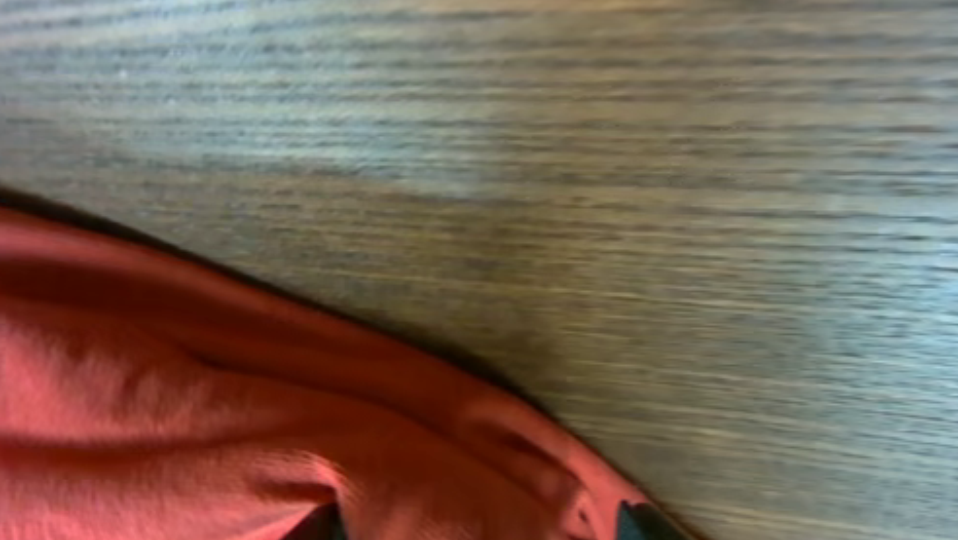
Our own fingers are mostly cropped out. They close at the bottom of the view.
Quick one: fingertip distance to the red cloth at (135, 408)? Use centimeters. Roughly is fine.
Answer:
7
